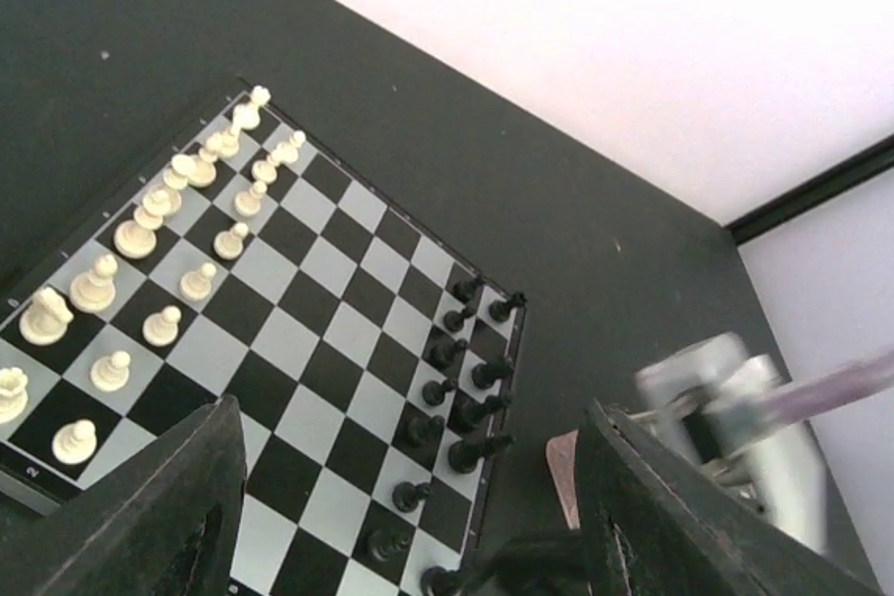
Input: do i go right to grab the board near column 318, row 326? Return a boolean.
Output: False
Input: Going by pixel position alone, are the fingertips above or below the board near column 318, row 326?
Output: Below.
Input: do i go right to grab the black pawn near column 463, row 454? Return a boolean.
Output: True
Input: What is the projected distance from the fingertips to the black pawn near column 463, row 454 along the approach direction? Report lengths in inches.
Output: 7.7 inches.
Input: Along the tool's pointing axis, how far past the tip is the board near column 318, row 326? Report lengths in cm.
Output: 22.2 centimetres.
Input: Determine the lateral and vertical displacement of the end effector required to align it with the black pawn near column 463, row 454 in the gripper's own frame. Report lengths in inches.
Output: Right: 1.1 inches / down: 8.1 inches.
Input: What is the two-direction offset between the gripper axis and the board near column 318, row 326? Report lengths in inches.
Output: Left: 2.2 inches / down: 5.2 inches.
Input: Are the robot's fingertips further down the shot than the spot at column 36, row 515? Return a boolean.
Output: False.
